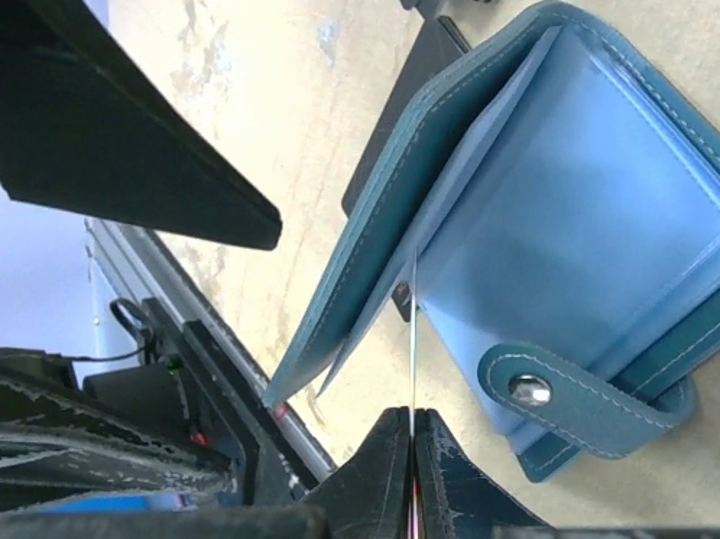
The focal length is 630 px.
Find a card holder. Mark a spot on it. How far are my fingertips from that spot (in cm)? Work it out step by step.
Where the fingertips would meet: at (414, 427), depth ≈ 14.8 cm
Card holder: at (607, 243), depth ≈ 14.5 cm
Ahead = object depth − fingertip depth = 14.5 − 14.8 = -0.3 cm
Right of the fingertips ≈ 4.5 cm
Down from the fingertips ≈ -4.3 cm
Total distance = √(ahead² + right² + down²) = √((-0.3)² + 4.5² + (-4.3)²) = 6.2 cm
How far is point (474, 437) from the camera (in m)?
0.214
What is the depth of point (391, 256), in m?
0.140
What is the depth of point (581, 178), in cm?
14.6
